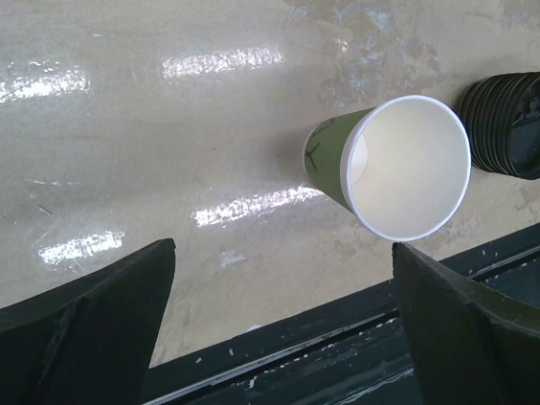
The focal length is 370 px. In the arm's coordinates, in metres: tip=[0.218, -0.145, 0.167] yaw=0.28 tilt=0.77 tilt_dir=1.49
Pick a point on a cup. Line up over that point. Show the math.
Cup: at (393, 161)
Going straight down, the gripper lands at: (224, 191)
Offset right in the picture ≈ 0.125 m
Offset up in the picture ≈ 0.025 m
Picture right, in the arm's axes = (cos(yaw), sin(yaw)) = (cos(0.28), sin(0.28)) = (0.961, 0.276)
Picture up, in the arm's axes = (-sin(yaw), cos(yaw)) = (-0.276, 0.961)
Move = offset right × picture right + offset up × picture up = 0.125 × (0.961, 0.276) + 0.025 × (-0.276, 0.961) = (0.113, 0.059) m
New position = tip + move = (0.218, -0.145) + (0.113, 0.059) = (0.331, -0.086) m
Distance to move = √(0.113² + 0.059²) = 0.127 m
Lined up before the move (within 0.02 m)? 0.127 ≥ 0.02, so no
